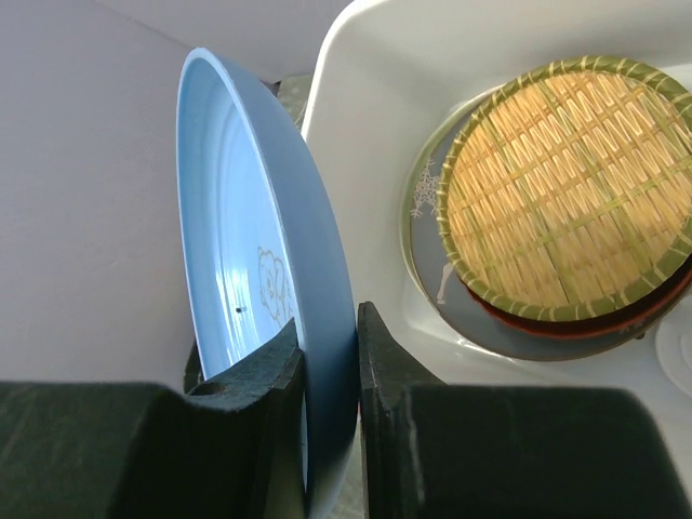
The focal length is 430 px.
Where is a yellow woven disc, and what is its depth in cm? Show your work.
Position in the image: (568, 184)
Edges: (564, 61), (564, 320)
Size in pixels = 320 - 61 = 259 px
Physical size: about 17.5 cm
Depth = focal length * physical size / size in pixels = 430 * 17.5 / 259 = 29.1 cm
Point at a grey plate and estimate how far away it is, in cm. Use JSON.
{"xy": [433, 260], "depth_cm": 35.6}
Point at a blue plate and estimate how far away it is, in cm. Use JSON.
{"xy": [243, 270], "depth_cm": 23.8}
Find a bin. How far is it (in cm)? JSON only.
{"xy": [433, 65], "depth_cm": 37.4}
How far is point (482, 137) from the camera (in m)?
0.330
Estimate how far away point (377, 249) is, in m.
0.412
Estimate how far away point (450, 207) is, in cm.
34.3
